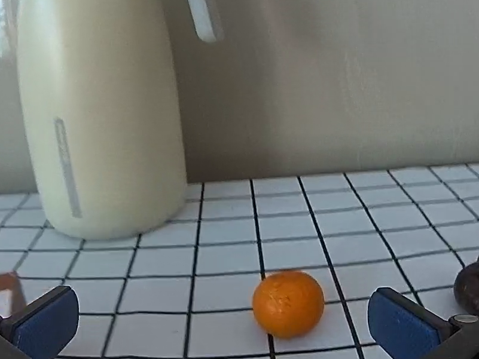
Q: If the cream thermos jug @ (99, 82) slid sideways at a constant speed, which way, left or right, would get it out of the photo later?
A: Right
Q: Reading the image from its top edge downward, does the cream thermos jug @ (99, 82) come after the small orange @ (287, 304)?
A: No
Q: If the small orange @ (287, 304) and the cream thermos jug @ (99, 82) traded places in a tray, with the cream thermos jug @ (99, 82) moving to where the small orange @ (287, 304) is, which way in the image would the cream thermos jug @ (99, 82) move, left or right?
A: Right
